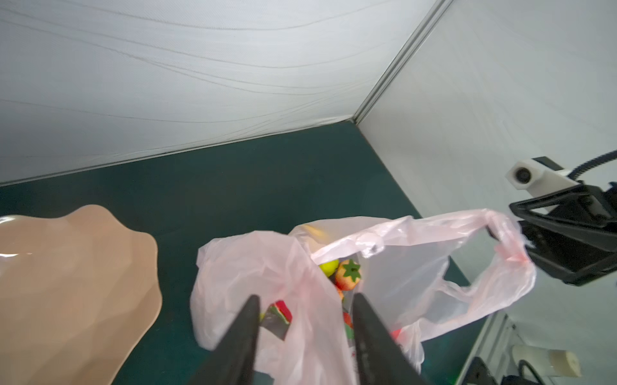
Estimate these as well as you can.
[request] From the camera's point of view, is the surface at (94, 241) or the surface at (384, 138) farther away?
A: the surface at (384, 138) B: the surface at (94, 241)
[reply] A: the surface at (384, 138)
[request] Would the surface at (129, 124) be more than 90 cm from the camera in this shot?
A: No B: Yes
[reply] A: No
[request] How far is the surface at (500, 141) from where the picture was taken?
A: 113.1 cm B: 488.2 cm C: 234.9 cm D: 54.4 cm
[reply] D: 54.4 cm
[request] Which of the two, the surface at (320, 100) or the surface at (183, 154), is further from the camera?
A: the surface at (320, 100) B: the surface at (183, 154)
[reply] A: the surface at (320, 100)
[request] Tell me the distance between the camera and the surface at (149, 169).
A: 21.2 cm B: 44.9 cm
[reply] B: 44.9 cm
